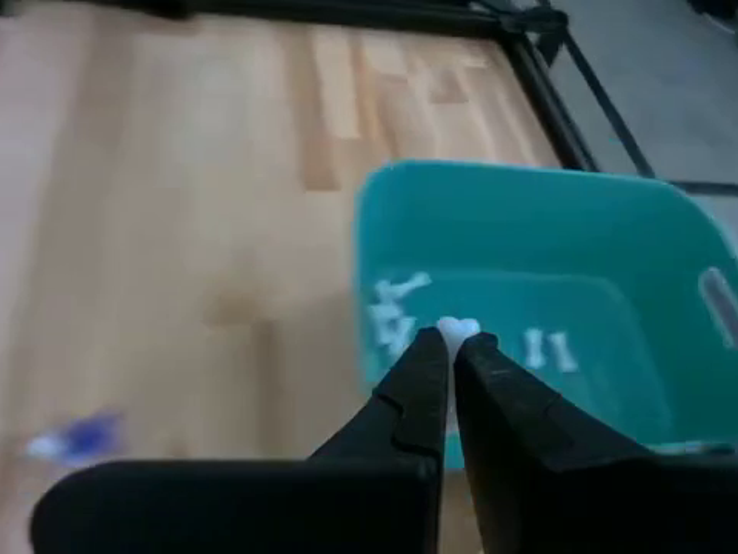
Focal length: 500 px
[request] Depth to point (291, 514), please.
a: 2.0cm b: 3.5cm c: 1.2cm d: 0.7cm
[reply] b
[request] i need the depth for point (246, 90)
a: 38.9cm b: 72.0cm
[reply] a
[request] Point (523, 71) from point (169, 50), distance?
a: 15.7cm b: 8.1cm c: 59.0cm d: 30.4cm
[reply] d
